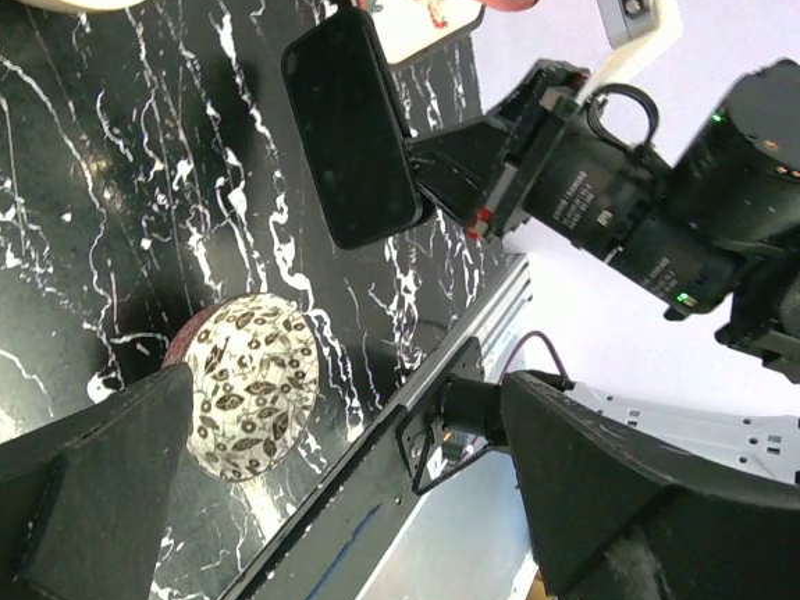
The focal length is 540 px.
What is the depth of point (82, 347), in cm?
30.5
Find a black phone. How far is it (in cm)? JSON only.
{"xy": [344, 96], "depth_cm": 34.7}
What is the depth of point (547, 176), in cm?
28.8
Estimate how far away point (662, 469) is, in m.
0.081
